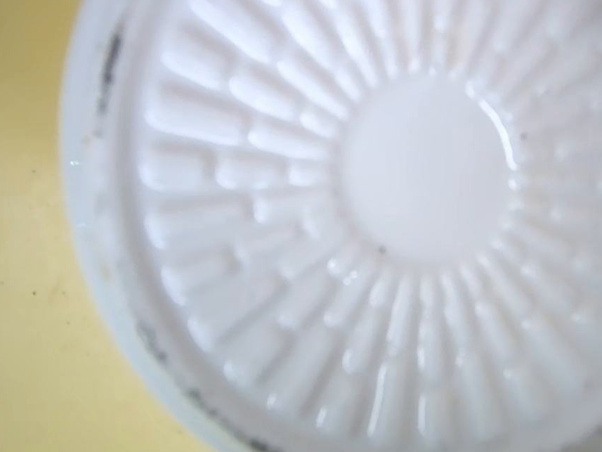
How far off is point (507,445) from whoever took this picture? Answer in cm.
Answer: Around 5.7 centimeters.
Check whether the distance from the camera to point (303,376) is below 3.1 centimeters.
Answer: No.
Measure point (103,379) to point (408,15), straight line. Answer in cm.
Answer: Around 15.0 centimeters.
